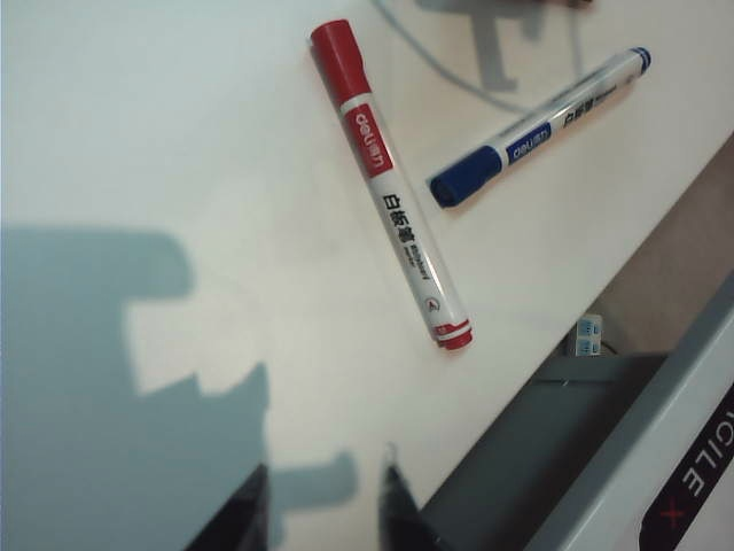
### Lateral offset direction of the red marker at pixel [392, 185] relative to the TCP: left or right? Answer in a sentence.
Measured against the claw, the red marker at pixel [392, 185] lies right.

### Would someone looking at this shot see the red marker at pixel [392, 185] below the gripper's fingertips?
No.

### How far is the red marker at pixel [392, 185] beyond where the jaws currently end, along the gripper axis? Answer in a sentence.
Only counting the approach direction, the red marker at pixel [392, 185] is forward of the fingertip plane by 5.6 in.

